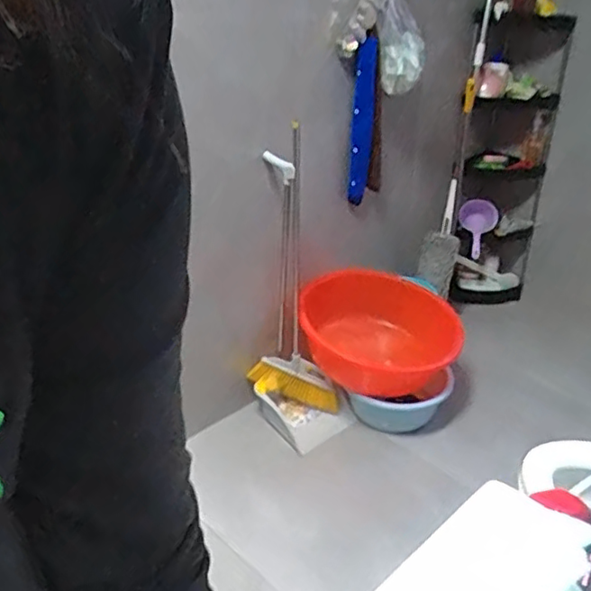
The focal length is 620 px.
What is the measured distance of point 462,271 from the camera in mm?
2614

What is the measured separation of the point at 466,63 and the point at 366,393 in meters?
1.29

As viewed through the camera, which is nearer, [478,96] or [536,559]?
[536,559]

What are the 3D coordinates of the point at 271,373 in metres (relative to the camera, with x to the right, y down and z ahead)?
(-0.073, 0.239, 1.889)

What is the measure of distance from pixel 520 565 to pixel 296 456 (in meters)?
1.33

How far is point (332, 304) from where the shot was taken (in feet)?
6.09

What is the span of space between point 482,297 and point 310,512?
4.500 ft

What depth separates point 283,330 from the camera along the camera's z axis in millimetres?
1876

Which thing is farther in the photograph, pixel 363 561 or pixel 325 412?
pixel 325 412

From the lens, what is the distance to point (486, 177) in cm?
249.9

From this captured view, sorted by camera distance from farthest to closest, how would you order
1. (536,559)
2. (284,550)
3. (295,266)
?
1. (295,266)
2. (284,550)
3. (536,559)

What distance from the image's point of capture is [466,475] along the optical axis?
5.754 ft

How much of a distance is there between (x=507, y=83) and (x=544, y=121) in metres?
0.26

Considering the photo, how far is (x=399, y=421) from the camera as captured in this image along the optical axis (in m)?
1.88

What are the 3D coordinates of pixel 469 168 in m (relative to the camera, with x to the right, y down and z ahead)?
(0.721, -0.523, 2.544)

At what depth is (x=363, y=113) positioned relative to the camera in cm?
187.4

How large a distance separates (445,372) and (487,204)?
2.478ft

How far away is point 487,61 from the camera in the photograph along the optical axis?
2316 mm

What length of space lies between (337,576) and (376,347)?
70.2 centimetres

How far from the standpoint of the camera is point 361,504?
1.63m

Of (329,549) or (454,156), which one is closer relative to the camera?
(329,549)

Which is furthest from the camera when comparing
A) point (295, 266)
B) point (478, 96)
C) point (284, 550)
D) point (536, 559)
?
point (478, 96)

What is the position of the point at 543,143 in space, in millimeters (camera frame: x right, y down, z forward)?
(926, -567, 2296)
